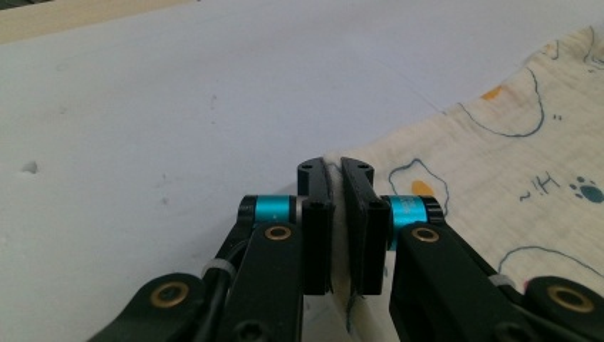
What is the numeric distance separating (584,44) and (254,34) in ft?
0.816

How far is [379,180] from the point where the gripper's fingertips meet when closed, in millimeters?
36

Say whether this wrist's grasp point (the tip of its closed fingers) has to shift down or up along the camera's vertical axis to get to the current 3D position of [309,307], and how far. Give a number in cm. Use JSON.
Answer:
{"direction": "down", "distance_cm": 3.4}

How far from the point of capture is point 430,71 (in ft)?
0.651

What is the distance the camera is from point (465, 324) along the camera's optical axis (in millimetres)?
48

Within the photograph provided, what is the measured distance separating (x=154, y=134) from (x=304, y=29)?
4.85 inches

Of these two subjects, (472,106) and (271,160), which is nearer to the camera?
(271,160)

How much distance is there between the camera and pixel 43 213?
12.1 centimetres

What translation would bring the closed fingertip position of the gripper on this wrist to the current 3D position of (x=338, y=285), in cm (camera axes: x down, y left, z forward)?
(2.6, -0.1, -2.3)

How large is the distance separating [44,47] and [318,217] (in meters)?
0.193

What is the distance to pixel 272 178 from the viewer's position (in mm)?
141

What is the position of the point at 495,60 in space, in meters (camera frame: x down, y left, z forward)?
(-0.077, -0.135, 0.214)

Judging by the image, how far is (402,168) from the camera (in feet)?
0.498

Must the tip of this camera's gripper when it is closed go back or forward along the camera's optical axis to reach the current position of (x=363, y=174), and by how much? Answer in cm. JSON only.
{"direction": "back", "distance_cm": 1.8}

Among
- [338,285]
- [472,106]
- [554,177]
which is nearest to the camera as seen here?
[338,285]

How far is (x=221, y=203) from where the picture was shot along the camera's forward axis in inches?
5.19

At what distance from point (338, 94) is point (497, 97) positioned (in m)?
0.103

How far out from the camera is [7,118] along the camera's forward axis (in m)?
0.144

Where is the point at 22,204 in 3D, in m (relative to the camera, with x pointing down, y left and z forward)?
(0.013, 0.111, 0.122)

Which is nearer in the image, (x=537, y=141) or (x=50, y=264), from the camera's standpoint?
(x=50, y=264)

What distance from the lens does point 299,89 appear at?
17.6cm

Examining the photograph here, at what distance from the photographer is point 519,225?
0.142 meters

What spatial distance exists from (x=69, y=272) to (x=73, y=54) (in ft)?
0.416

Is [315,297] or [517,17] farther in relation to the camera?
[517,17]

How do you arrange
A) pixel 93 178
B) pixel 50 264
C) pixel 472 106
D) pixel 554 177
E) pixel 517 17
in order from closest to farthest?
pixel 50 264 < pixel 93 178 < pixel 554 177 < pixel 472 106 < pixel 517 17

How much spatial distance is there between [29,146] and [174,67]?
0.078 m

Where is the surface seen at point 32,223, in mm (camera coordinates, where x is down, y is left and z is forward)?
(20, 104, 118)
